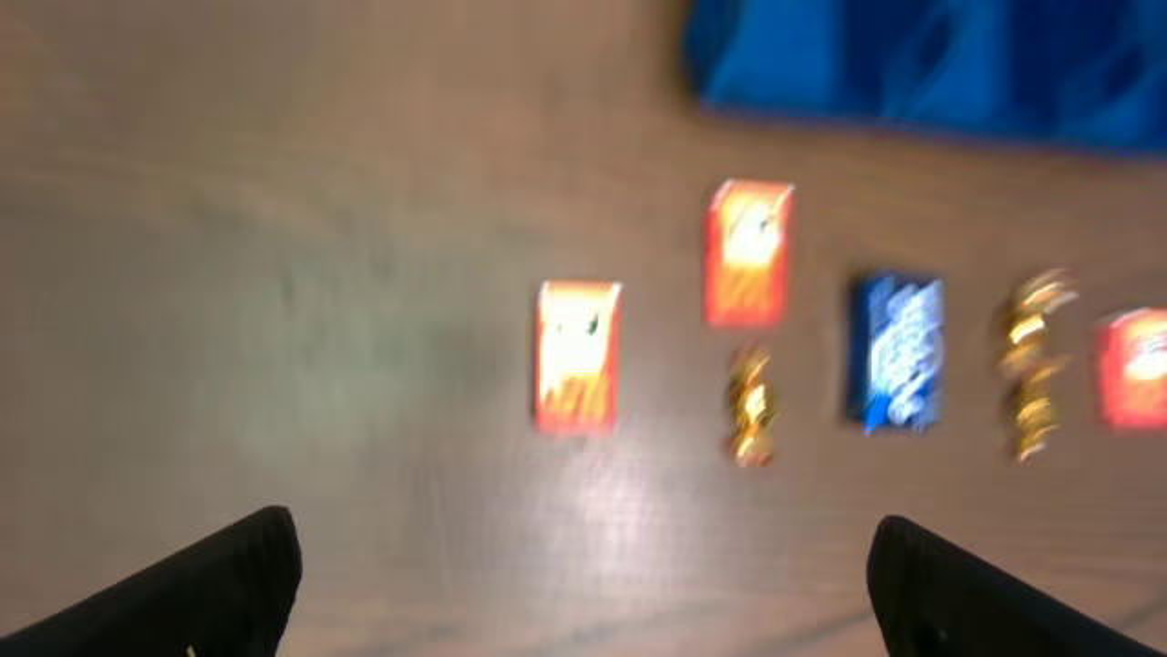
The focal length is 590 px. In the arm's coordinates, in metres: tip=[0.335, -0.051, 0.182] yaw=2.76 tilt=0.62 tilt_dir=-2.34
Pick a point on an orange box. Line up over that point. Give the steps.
Orange box: at (577, 331)
Spot straight below the gripper: (490, 443)
Offset right in the picture ≈ 0.040 m
Offset up in the picture ≈ 0.055 m
Picture right, in the arm's axes = (cos(yaw), sin(yaw)) = (cos(2.76), sin(2.76)) = (-0.928, 0.372)
Picture up, in the arm's axes = (-sin(yaw), cos(yaw)) = (-0.372, -0.928)
Move = offset right × picture right + offset up × picture up = 0.040 × (-0.928, 0.372) + 0.055 × (-0.372, -0.928) = (-0.058, -0.036) m
New position = tip + move = (0.335, -0.051) + (-0.058, -0.036) = (0.277, -0.087) m
Length of the move = √((-0.058)² + (-0.036)²) = 0.068 m
Lined up to begin with (within 0.02 m)? 0.068 ≥ 0.02, so no
